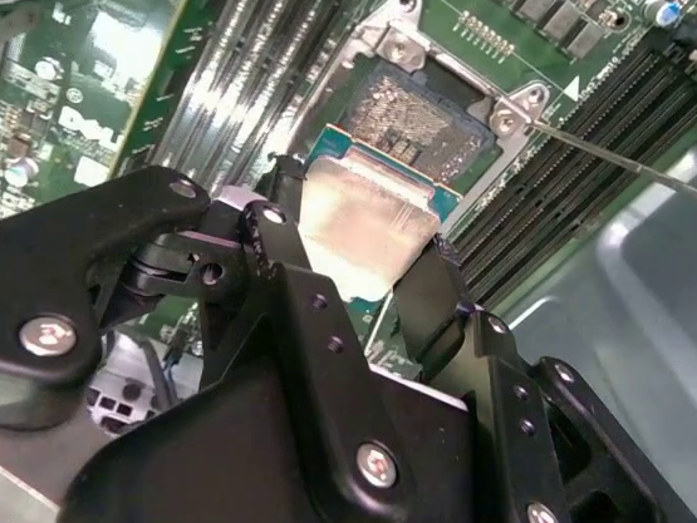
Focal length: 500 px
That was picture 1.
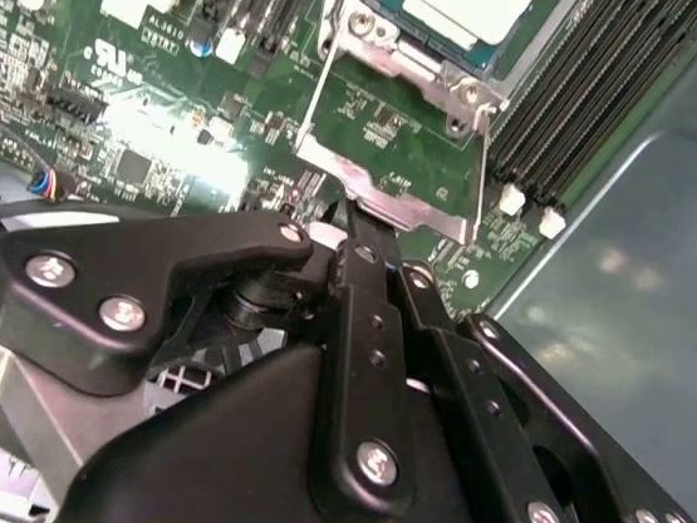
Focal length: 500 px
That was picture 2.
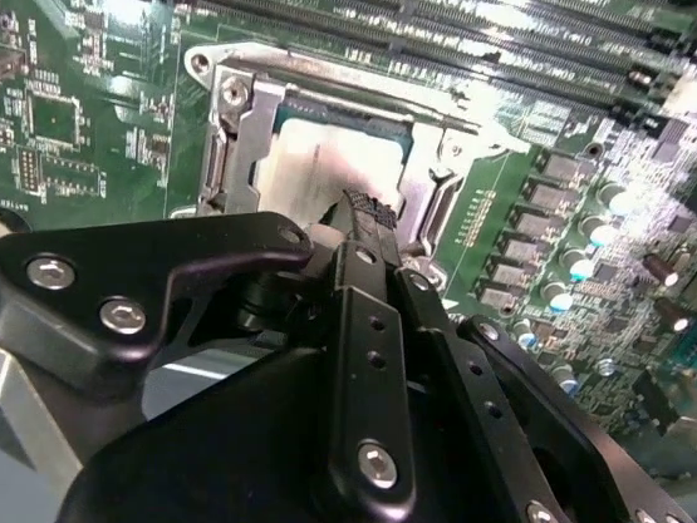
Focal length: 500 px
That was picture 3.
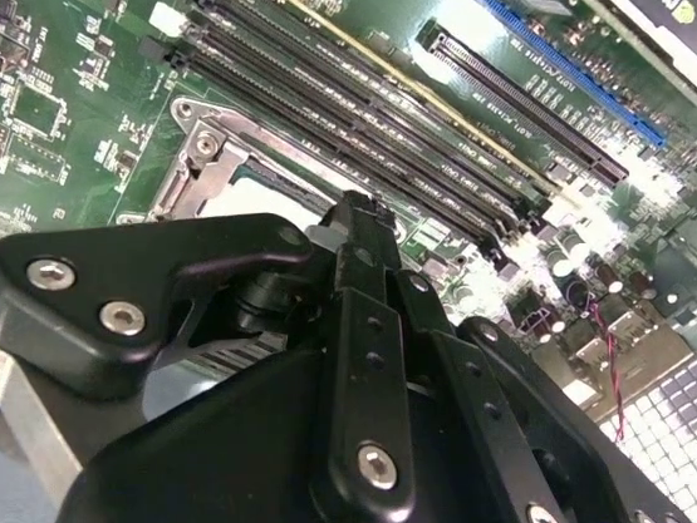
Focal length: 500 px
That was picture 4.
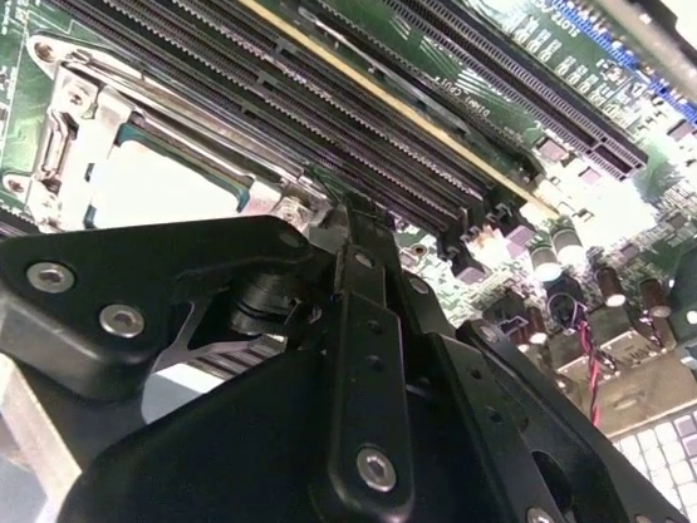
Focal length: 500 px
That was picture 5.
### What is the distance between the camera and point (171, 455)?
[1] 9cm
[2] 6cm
[2]

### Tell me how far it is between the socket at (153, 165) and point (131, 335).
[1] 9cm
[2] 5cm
[1]

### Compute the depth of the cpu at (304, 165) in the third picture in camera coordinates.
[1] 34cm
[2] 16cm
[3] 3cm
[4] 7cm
[2]

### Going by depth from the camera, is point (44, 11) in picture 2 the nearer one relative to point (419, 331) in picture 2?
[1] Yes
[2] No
[2]

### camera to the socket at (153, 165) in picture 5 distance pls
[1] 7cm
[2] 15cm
[2]

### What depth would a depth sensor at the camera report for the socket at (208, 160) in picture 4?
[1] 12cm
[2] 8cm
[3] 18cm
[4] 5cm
[3]

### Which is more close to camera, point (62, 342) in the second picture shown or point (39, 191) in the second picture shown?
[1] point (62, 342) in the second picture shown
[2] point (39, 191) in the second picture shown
[1]

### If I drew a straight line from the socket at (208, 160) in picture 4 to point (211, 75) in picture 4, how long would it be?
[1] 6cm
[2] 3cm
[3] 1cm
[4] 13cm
[2]

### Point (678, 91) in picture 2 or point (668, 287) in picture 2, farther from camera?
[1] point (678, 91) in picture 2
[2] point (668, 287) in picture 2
[1]

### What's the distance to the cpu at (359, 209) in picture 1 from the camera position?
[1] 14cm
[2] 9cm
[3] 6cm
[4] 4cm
[1]

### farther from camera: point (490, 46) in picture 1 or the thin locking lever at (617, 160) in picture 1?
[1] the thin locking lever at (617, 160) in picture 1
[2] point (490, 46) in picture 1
[2]

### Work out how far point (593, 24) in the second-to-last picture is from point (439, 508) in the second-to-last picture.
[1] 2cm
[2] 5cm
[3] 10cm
[3]

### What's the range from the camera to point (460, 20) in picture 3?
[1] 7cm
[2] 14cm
[2]

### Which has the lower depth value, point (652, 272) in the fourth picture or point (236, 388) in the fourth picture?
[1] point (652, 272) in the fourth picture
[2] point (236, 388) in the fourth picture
[2]

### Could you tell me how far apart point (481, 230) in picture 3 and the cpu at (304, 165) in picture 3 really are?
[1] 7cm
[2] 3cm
[1]

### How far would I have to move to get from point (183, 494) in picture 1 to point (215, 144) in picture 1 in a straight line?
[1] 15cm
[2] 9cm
[1]

